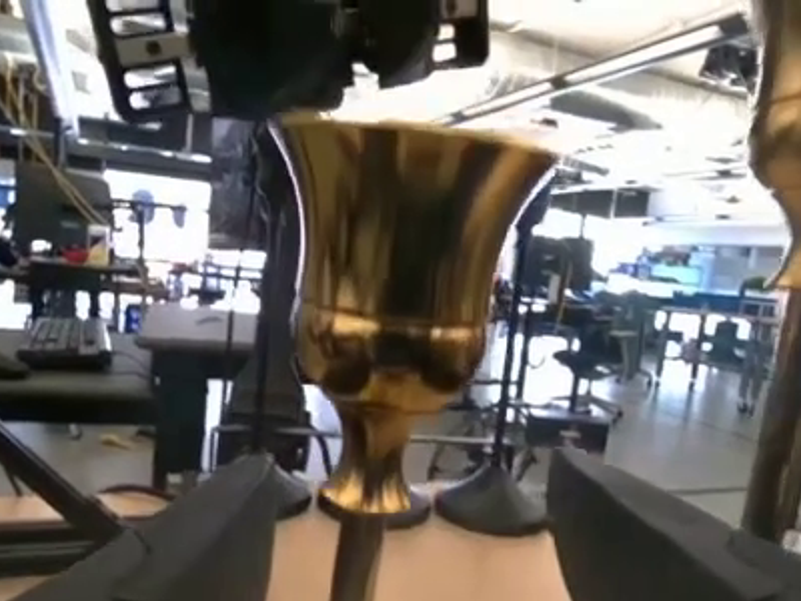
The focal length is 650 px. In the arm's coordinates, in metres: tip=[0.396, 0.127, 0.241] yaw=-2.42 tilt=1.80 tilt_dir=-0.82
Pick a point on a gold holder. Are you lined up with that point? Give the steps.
Gold holder: at (413, 191)
Going straight down, the gripper lands: below the picture
Offset right in the picture ≈ -0.008 m
Offset up in the picture ≈ -0.032 m, after correcting for the viewing angle (in raw pixels, the point is above the landing spot)
Picture right, in the arm's axes = (cos(yaw), sin(yaw)) = (cos(-2.42), sin(-2.42)) = (-0.751, -0.661)
Picture up, in the arm's axes = (-sin(yaw), cos(yaw)) = (0.661, -0.751)
Move = offset right × picture right + offset up × picture up = -0.008 × (-0.751, -0.661) + (-0.032) × (0.661, -0.751) = (-0.015, 0.029) m
New position = tip + move = (0.396, 0.127) + (-0.015, 0.029) = (0.381, 0.156) m
Length of the move = √((-0.015)² + 0.029²) = 0.033 m
Lined up (within 0.02 m)? 0.033 ≥ 0.02, so no
